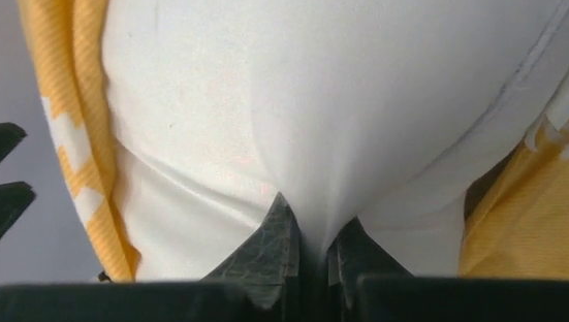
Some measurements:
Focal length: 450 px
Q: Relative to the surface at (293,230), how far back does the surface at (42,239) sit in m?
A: 0.651
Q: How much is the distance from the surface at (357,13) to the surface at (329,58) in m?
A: 0.015
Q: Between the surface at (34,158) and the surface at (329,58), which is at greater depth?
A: surface at (34,158)
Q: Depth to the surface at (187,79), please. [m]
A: 0.149
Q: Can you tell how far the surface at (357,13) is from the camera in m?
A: 0.127
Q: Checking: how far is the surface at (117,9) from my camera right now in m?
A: 0.161
